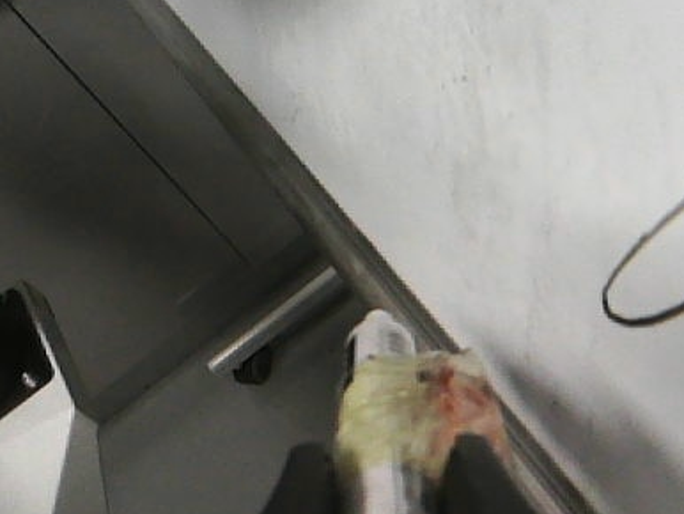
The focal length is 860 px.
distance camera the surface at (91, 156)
Approx. 1.24 m.
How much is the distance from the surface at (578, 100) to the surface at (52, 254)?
Approx. 1.22 m.
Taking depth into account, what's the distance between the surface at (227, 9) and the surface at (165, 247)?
Approx. 1.05 m.
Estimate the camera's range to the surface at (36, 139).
Approx. 1.19 m.
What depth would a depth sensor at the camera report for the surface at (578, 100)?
Approx. 0.22 m.
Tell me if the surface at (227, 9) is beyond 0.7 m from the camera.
No.
